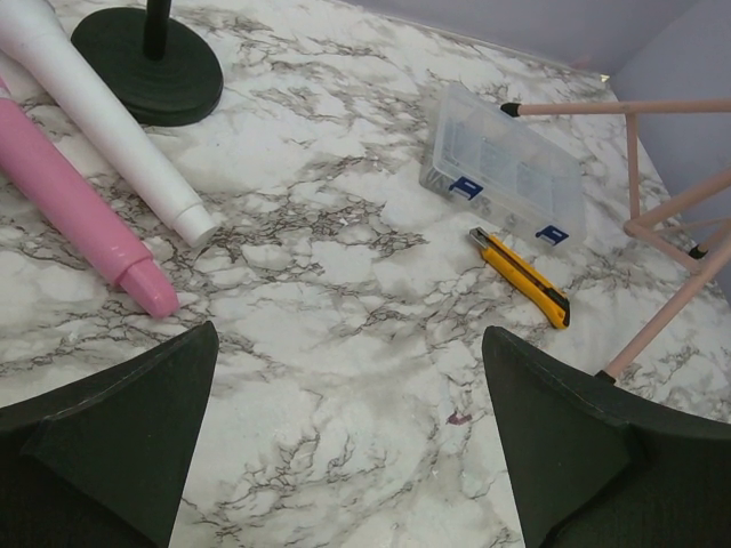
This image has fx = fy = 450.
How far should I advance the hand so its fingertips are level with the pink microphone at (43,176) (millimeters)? 144 millimeters
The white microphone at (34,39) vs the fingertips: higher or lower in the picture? Higher
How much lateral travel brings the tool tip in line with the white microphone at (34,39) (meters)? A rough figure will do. Left 0.22 meters
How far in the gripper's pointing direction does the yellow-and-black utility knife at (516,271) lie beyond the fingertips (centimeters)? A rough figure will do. 22 centimeters
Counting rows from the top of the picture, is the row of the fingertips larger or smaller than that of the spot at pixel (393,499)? Smaller
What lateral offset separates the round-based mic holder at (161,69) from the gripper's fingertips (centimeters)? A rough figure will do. Left 16 centimeters
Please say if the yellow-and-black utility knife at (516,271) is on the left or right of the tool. Right
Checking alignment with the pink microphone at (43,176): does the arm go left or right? Left
